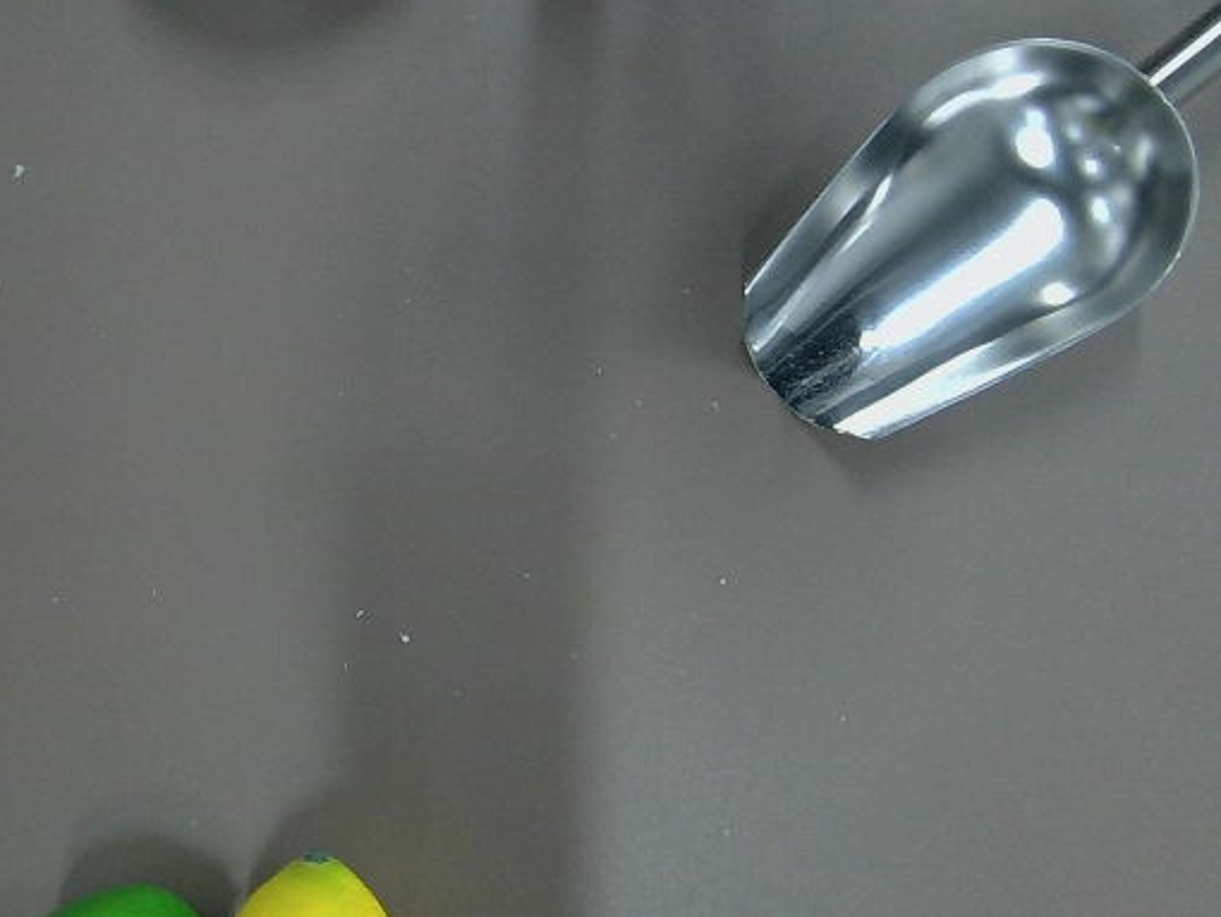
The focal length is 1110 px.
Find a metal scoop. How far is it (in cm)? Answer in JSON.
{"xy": [1016, 207], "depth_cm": 36.8}
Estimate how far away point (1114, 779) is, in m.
0.369
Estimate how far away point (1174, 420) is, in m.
0.376
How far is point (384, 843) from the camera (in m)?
0.405
